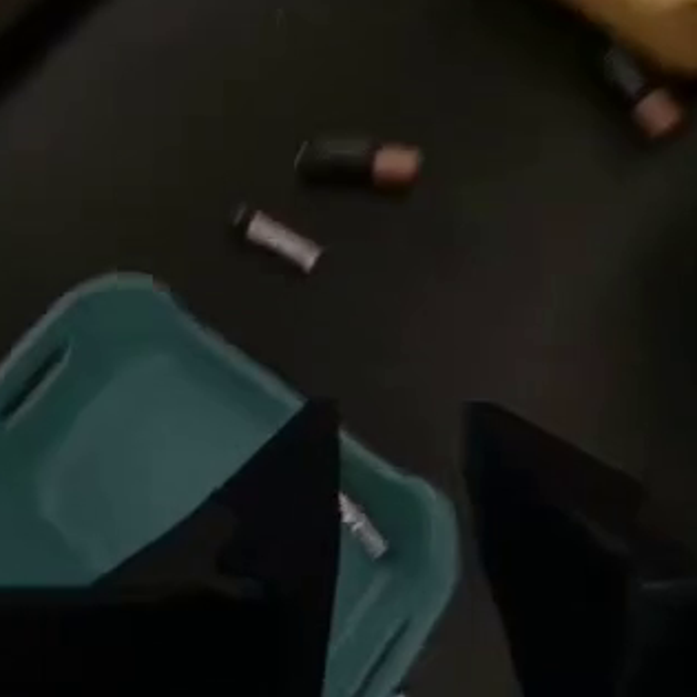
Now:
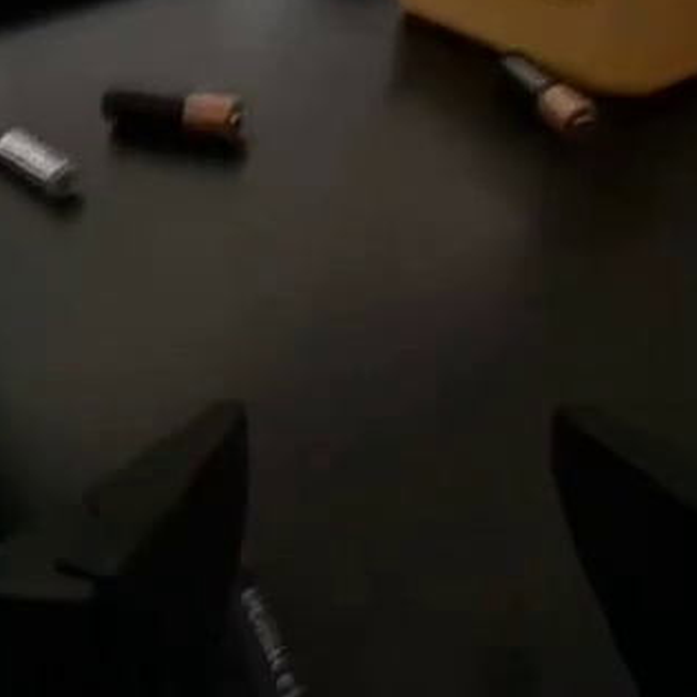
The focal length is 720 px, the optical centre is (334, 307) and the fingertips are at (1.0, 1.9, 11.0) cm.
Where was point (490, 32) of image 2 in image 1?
[585, 5]
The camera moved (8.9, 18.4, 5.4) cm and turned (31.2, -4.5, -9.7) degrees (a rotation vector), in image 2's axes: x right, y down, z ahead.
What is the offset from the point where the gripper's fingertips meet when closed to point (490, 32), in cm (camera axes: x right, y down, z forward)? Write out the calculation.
In image 1: (585, 5)
Lens distortion: small
Without the rotation = (585, 5) rotated by (-31.2, 4.5, 9.7) degrees = (649, 459)
Shift in y = 459 − 32 = 427 px
Pixels from centre = 459 − 307 = 152 px
Depth = (focal length × move down − pixels from centre × move ahead) / shift = (720 × 18.4 − 152 × 5.4) / 427 = (13248 − 820.8) / 427 = 12427.2 / 427 = 29.1 cm
Right of the camera = (x − centre x) × depth / focal length = (490 − 334) × 29.1 / 720 = 6.3 cm
Down from the camera = (y − centre y) × depth / focal length = (32 − 307) × 29.1 / 720 = -11.1 cm
Offset = (right, down, depth) − fingertips = (6.3, -11.1, 29.1) − (1.0, 1.9, 11.0) = (5.3, -13.0, 18.1) cm
Between the fingers? no
